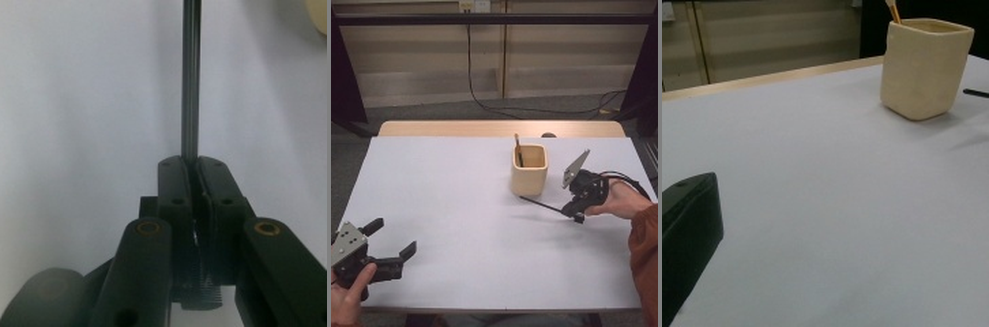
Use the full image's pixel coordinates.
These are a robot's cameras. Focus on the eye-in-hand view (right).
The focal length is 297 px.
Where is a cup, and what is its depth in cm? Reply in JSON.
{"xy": [925, 65], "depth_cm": 34.0}
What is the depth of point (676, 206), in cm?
6.8
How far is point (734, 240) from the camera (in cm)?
21.7
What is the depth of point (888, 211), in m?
0.249
